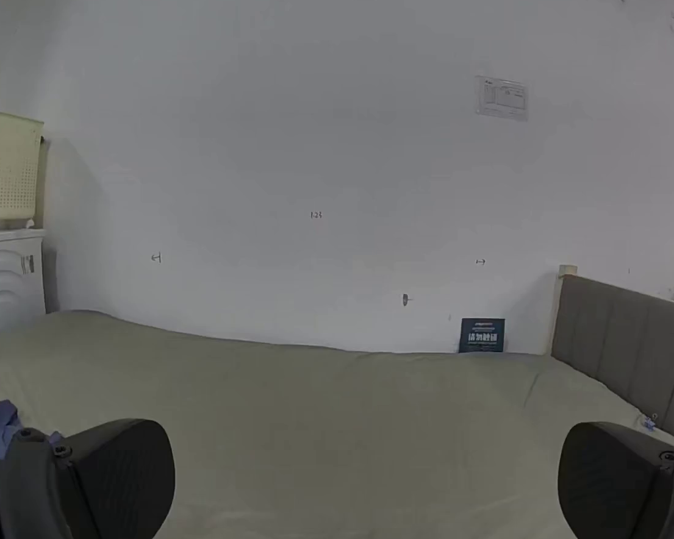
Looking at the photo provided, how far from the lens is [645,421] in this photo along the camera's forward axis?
520 millimetres

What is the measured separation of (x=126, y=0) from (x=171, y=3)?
295mm

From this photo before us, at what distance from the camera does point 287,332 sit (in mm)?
1255

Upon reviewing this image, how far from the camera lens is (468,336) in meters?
1.214

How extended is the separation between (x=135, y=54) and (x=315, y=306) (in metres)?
1.329

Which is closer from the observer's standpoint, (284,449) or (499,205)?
(284,449)

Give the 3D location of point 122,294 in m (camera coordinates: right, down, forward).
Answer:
(-0.903, 0.112, 1.292)

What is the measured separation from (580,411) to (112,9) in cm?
235.6

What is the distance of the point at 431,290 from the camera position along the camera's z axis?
121.0cm

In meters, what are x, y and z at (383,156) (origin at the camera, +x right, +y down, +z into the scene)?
(0.160, -0.396, 1.163)

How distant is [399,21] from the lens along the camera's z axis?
3.564 ft

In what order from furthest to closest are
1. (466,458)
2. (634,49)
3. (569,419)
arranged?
(634,49), (569,419), (466,458)

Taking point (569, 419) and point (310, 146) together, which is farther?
point (310, 146)

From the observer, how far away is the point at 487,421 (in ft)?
2.279

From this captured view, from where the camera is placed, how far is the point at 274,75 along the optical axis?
1147mm

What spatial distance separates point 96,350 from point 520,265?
1493 mm

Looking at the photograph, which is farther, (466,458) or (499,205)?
(499,205)

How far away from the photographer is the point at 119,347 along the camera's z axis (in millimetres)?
972

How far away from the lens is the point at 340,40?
1112mm

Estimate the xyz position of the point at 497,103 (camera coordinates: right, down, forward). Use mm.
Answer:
(592, -622, 1107)

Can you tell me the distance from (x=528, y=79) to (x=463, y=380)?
3.757 ft

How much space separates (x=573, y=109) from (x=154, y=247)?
1767 millimetres

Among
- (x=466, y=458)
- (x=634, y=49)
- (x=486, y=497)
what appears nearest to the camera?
(x=486, y=497)
